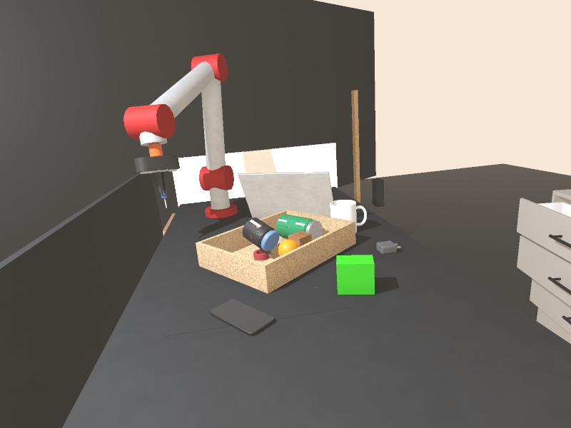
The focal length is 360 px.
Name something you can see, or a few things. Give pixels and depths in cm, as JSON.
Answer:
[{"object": "laptop", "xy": [287, 192], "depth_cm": 137.7}, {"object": "plug", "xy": [387, 247], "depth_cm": 106.4}, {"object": "block", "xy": [355, 274], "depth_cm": 84.3}]

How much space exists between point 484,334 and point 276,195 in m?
0.882

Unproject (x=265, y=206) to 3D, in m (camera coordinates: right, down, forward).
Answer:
(-0.082, -0.030, 1.458)

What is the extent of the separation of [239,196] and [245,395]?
1.436 metres

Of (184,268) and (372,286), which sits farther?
(184,268)

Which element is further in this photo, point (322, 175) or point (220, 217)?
point (220, 217)

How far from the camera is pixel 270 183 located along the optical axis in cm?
137.3

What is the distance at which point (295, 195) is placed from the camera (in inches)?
54.13

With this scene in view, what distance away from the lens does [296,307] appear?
2.699ft

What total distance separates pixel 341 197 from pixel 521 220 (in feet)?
2.467

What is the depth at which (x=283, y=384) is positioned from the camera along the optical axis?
596 mm

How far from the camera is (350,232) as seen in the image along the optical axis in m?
1.142

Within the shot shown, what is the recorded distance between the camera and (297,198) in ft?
4.527

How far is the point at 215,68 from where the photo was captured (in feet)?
4.878

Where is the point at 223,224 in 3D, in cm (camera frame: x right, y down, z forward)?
(-25.6, 4.3, 149.9)

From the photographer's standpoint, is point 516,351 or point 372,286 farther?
point 372,286

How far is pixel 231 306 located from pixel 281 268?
0.530 feet

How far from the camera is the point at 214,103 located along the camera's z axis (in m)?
1.528
